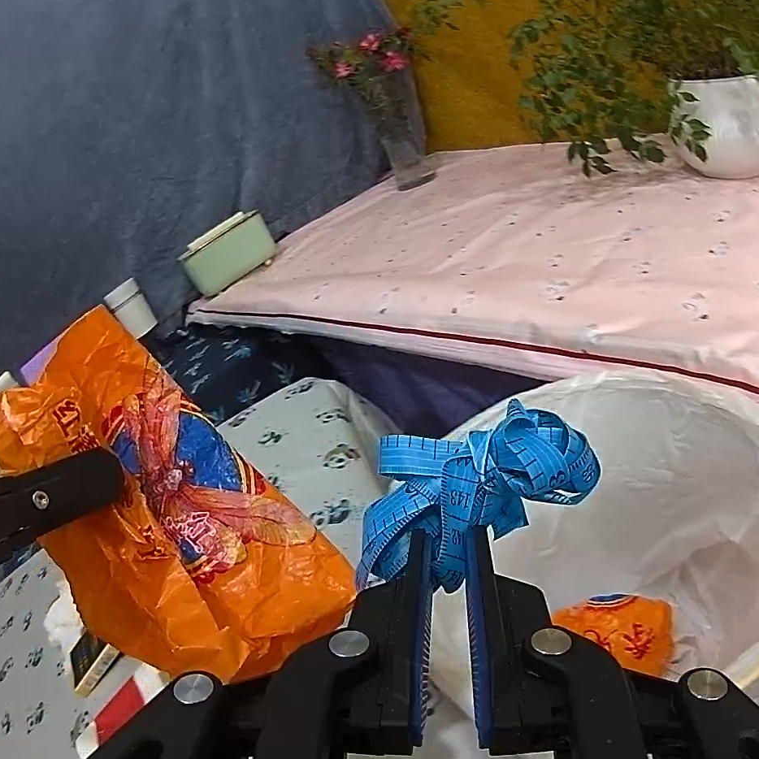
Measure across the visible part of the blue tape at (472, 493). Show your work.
Physical size ≈ 6.4 cm
Edges: (362, 530), (599, 463)
Size in the image = √((599 − 362)² + (530 − 463)²) = 246 px
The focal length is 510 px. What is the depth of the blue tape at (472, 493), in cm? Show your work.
Depth = focal length × physical size / size in the image = 510 × 6.4 / 246 = 13.3 cm
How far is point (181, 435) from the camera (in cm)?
16.2
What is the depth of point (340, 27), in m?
0.914
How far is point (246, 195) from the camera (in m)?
1.039
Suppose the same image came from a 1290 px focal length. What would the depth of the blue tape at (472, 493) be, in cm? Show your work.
Depth = focal length × physical size / size in the image = 1290 × 6.4 / 246 = 33.6 cm
